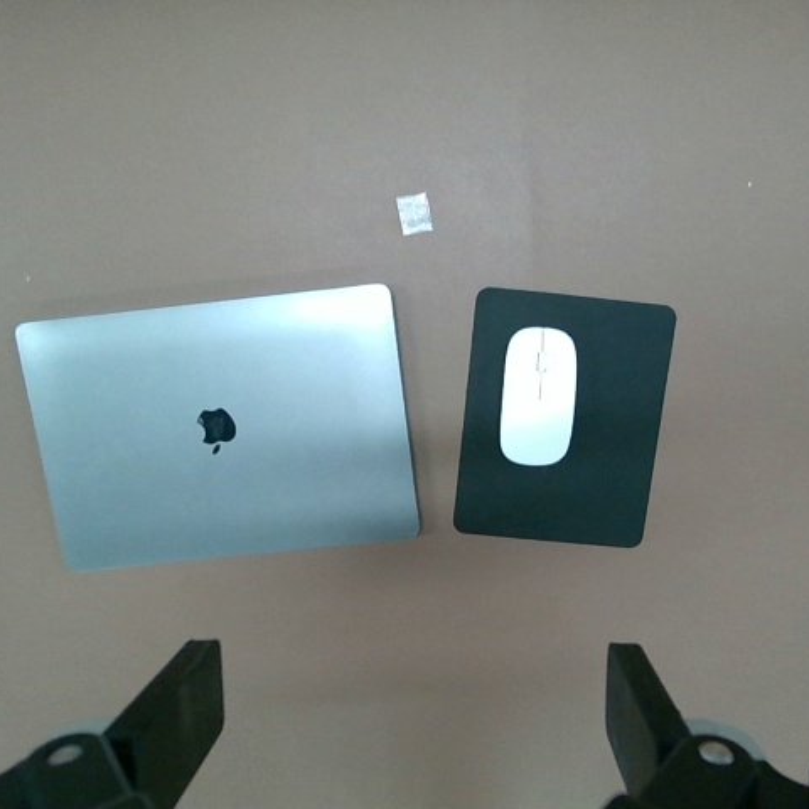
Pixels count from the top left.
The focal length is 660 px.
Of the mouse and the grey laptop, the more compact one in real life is the mouse.
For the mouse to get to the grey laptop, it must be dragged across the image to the left.
